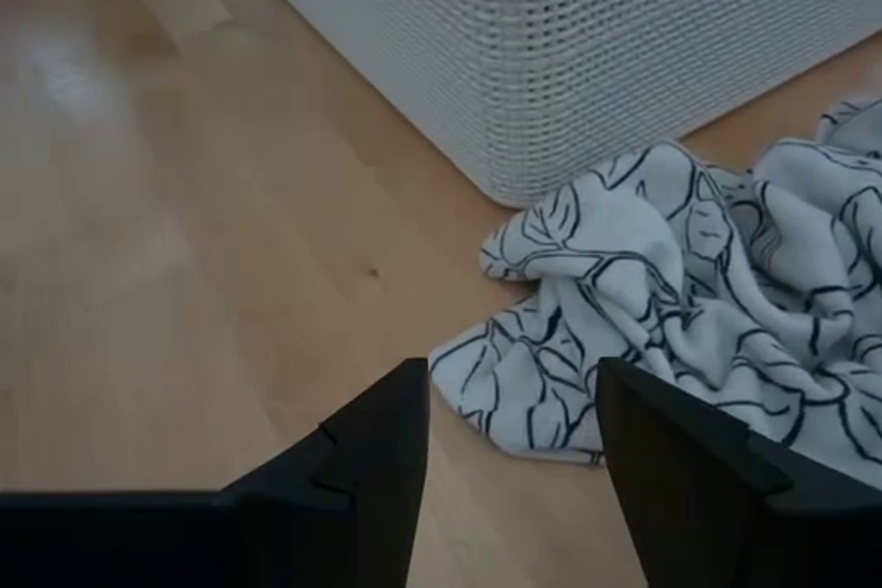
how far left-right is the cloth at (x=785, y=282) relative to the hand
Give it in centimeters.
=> Right 8.0 centimeters.
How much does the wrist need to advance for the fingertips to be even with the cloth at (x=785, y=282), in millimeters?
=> Approximately 50 millimeters.
